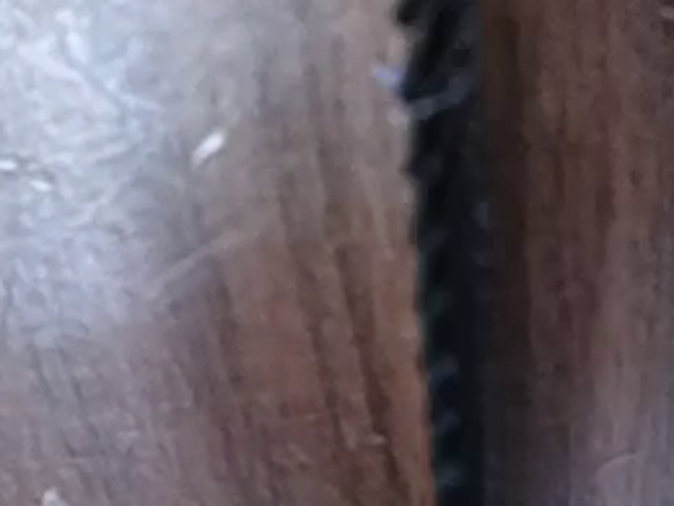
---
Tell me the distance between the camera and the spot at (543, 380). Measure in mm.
The camera sees the spot at (543, 380) at a depth of 62mm.

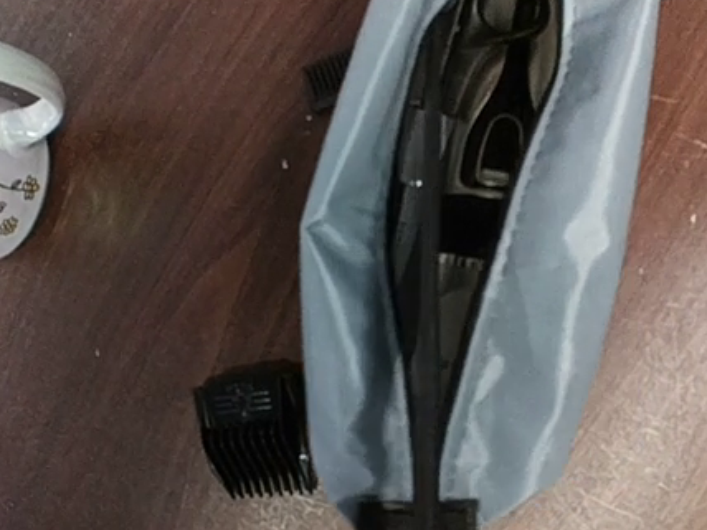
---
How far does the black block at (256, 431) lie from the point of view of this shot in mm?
Seen from the camera, the black block at (256, 431) lies at a depth of 216mm.

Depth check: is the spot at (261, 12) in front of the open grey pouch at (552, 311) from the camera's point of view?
no

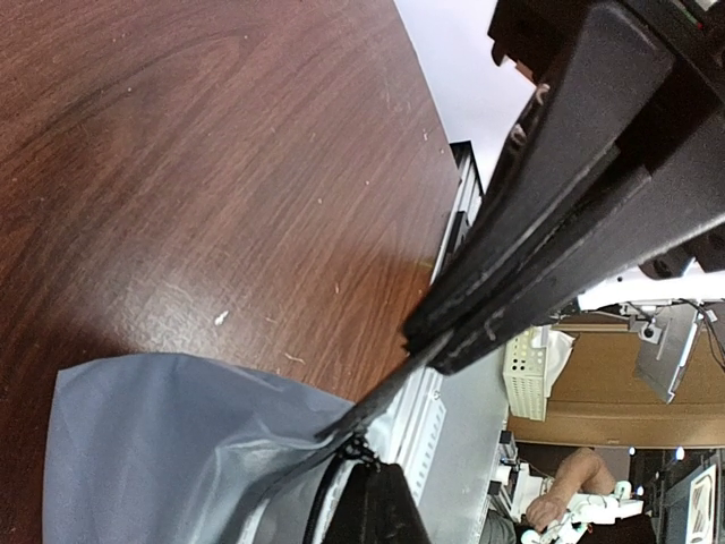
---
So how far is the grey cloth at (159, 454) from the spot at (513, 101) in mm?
The grey cloth at (159, 454) and the spot at (513, 101) are 502mm apart.

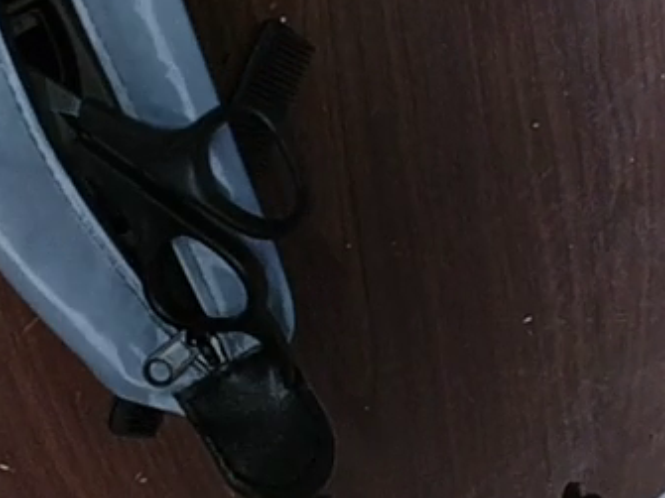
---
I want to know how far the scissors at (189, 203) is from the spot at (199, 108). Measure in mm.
The distance of the scissors at (189, 203) from the spot at (199, 108) is about 22mm.

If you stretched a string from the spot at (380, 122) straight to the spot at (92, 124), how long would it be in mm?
Measured point to point, the spot at (380, 122) and the spot at (92, 124) are 158mm apart.

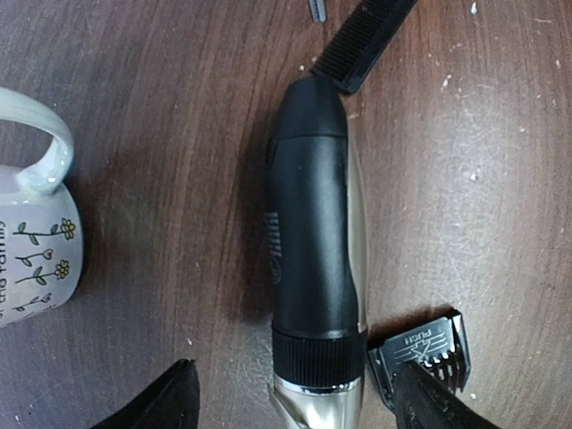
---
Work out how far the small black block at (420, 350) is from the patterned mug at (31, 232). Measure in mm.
The segment joining the small black block at (420, 350) and the patterned mug at (31, 232) has a length of 191mm.

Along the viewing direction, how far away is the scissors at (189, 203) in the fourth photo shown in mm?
The scissors at (189, 203) in the fourth photo shown is at a depth of 145mm.

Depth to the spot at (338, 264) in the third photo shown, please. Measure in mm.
The spot at (338, 264) in the third photo shown is at a depth of 250mm.

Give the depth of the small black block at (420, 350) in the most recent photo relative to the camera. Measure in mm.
The small black block at (420, 350) in the most recent photo has a depth from the camera of 124mm.

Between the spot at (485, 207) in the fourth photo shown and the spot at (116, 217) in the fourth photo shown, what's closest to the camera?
Of the two, the spot at (485, 207) in the fourth photo shown and the spot at (116, 217) in the fourth photo shown, the one nearest the camera is the spot at (116, 217) in the fourth photo shown.

